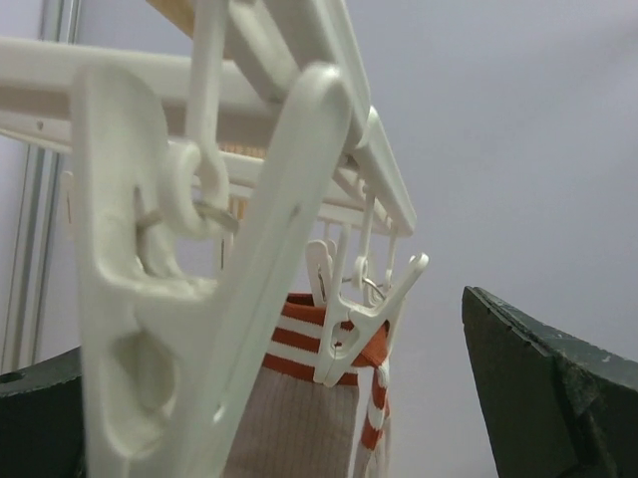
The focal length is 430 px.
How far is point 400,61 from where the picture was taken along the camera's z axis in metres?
0.606

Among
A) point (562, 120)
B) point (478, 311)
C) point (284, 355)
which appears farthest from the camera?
point (562, 120)

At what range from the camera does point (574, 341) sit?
91mm

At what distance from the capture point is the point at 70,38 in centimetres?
58.9

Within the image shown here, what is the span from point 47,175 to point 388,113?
470mm

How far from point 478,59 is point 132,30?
0.494 metres

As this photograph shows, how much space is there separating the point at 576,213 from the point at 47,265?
773mm

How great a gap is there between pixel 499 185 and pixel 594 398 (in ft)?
2.021

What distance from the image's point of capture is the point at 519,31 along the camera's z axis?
0.621 m

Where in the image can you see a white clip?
(195, 329)

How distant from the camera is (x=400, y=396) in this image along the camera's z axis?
628 mm

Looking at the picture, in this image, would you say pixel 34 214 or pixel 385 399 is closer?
pixel 385 399

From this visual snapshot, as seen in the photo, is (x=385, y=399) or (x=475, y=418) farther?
(x=475, y=418)

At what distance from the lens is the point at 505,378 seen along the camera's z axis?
10.5 centimetres

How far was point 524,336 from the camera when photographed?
0.314 ft

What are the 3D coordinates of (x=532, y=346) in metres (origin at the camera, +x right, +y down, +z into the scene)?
(0.046, 0.023, 0.091)

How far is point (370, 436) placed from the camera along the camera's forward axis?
0.618 ft

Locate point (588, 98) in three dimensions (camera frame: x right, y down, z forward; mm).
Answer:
(416, -217, 641)
